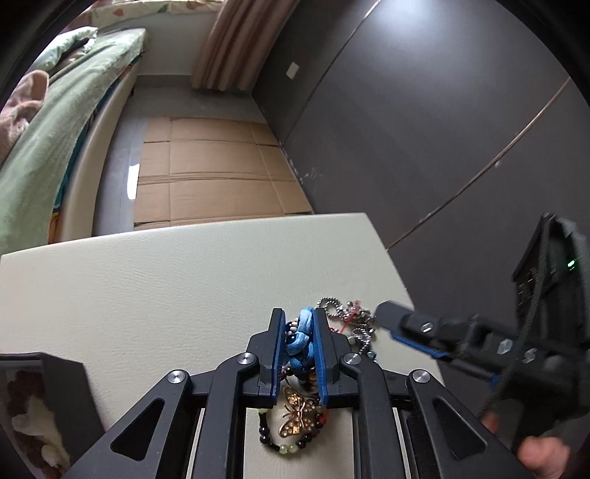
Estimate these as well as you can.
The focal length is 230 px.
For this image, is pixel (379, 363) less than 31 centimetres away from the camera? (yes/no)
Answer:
yes
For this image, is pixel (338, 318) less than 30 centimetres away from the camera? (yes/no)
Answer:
yes
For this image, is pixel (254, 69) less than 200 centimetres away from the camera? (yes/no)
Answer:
yes
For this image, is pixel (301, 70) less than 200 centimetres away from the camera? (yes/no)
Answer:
yes
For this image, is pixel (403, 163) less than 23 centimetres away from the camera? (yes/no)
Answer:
no
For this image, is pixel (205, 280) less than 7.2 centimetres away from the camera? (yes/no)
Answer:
no
